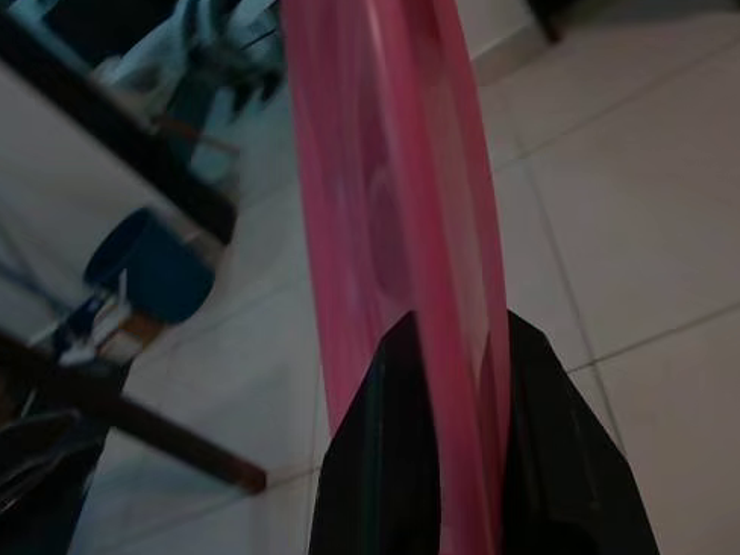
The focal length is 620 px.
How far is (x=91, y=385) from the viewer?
1.020m

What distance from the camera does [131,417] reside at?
1.074 metres

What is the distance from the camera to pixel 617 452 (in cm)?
6.9

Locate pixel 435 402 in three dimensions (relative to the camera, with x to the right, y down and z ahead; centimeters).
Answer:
(0.7, 1.3, 6.5)

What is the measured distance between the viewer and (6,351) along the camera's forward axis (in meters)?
0.928

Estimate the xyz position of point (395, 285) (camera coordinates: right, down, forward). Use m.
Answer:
(0.006, 0.002, 0.139)

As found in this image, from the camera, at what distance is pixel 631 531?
0.202 feet

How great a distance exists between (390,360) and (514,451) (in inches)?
0.72

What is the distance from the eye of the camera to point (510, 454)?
0.228 feet

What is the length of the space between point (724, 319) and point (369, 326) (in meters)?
0.844

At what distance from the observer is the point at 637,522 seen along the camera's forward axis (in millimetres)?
63

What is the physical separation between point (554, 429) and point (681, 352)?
35.30 inches

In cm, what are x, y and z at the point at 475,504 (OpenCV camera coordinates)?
(1.1, 2.4, 6.5)

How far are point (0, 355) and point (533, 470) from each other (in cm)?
102.9

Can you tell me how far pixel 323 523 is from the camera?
0.063 m

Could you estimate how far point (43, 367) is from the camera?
3.162ft
